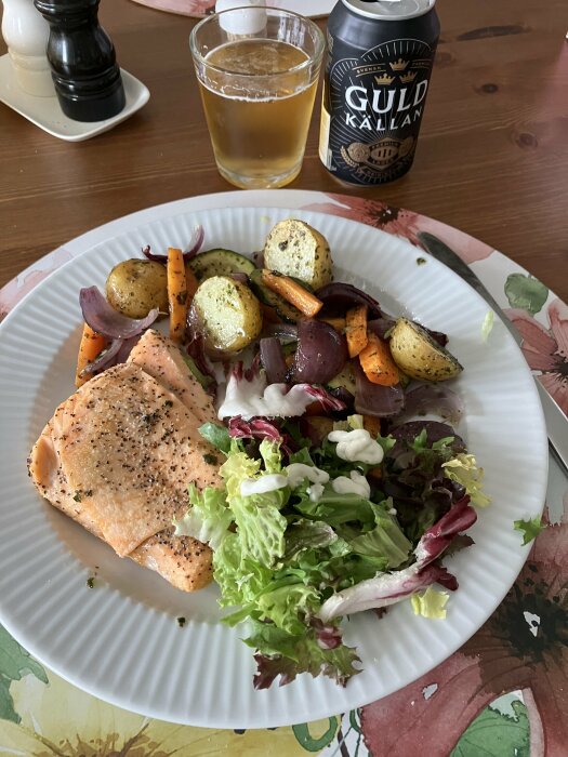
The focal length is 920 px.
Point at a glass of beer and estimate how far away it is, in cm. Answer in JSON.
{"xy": [256, 90], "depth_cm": 50.8}
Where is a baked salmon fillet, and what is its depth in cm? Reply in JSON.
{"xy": [134, 460], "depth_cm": 42.2}
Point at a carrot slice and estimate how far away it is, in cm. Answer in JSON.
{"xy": [176, 293], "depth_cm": 47.6}
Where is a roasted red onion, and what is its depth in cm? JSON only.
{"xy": [110, 316], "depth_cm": 47.7}
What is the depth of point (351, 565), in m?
0.39
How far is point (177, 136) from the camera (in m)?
0.59
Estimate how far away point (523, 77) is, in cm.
63.4
